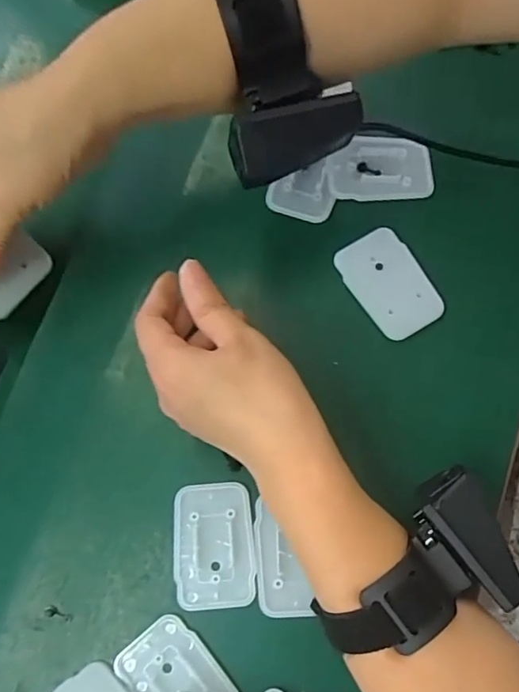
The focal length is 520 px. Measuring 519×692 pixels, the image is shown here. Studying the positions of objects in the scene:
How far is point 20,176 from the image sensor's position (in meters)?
0.296

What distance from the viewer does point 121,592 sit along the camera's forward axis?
10.97 inches

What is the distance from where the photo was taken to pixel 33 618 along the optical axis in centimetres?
27.5

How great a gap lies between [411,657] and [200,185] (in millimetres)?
317

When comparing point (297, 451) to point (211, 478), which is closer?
point (297, 451)

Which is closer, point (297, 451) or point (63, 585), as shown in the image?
point (297, 451)

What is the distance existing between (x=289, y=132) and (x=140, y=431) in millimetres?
184

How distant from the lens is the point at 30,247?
1.147 feet

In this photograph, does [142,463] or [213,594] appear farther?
[142,463]

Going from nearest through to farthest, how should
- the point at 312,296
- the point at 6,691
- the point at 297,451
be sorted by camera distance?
the point at 297,451
the point at 6,691
the point at 312,296

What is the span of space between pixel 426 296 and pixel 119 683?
0.285m

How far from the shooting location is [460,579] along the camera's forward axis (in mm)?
223

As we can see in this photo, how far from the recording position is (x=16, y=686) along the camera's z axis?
0.257 metres

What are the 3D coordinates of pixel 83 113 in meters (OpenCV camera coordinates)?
(-0.081, -0.103, 0.290)

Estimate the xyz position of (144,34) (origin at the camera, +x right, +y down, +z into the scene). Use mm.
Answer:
(-50, -134, 282)

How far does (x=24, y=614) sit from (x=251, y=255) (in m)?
0.264

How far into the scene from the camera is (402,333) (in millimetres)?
324

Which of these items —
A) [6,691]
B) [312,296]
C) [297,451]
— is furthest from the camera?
[312,296]

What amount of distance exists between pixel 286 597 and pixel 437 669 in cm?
9.6

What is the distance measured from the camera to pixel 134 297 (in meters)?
0.371

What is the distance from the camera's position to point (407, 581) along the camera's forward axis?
20.9cm

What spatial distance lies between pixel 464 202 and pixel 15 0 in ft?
2.628

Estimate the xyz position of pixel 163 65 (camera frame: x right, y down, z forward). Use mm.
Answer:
(-42, -124, 286)
